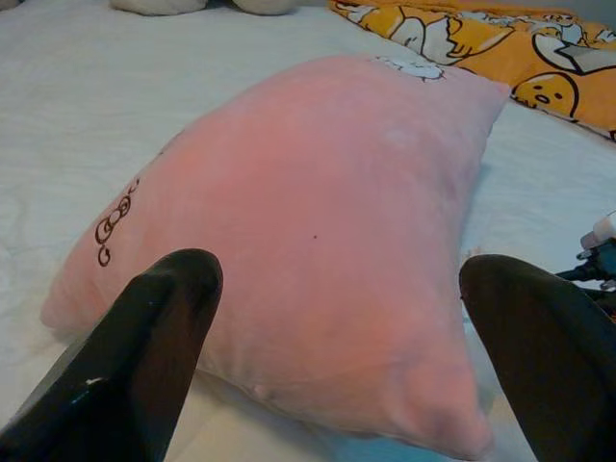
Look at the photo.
I want to know how far point column 591, row 244 is from the camera. Answer in mm. Roughly is fine. Format: JSON
Answer: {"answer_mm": 256}
How far apart are point column 319, row 406 and point column 501, row 376 in real space, point to point, in mm? Roughly is fine. Format: JSON
Answer: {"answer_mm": 112}
Am I right that point column 235, row 402 is closer to the camera than point column 92, row 156, or not? Format: JSON
Answer: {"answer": true}
Estimate how far from the lens point column 310, row 112 is. Answer in mm. Roughly is fine. Format: JSON
Answer: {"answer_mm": 251}
